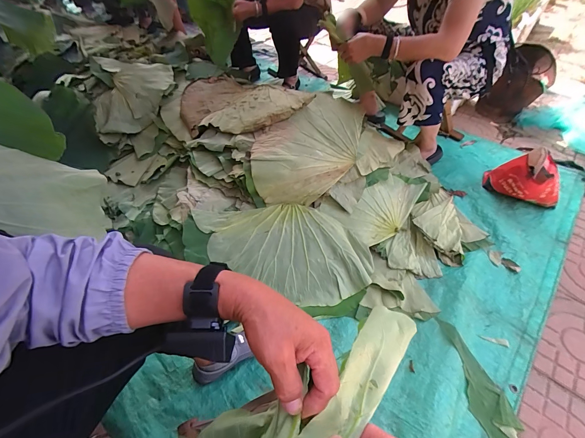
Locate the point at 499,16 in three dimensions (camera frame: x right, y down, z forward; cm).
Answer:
(66.0, -64.9, 93.2)

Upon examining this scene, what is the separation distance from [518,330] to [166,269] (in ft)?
3.23

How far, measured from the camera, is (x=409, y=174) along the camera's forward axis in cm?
114.1

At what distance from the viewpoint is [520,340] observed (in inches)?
32.55

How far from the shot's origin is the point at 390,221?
3.295ft

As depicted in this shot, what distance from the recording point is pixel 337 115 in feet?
3.49

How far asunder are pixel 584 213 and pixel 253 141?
129.0 centimetres

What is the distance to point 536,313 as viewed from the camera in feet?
2.88

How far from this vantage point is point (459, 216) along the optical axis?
42.50 inches

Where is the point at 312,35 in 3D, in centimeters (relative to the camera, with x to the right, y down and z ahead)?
(9.9, -91.9, 145.8)

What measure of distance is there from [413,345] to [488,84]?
96.0 cm

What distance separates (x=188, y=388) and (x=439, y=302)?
74.8 centimetres

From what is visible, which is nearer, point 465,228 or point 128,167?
point 465,228

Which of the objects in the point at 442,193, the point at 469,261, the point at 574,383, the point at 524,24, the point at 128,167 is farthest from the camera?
the point at 524,24

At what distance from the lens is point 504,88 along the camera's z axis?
1.43 metres

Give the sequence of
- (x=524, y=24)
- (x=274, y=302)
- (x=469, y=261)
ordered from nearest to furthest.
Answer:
(x=274, y=302), (x=469, y=261), (x=524, y=24)

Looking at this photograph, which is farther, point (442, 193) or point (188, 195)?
point (442, 193)

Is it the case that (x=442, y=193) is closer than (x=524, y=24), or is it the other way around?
(x=442, y=193)

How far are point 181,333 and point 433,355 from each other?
714mm

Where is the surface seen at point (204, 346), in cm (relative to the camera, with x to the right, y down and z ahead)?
(-9.5, 13.8, 31.5)

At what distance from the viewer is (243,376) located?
2.503 feet

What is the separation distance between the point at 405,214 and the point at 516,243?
40.0cm

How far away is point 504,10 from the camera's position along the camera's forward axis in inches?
36.44
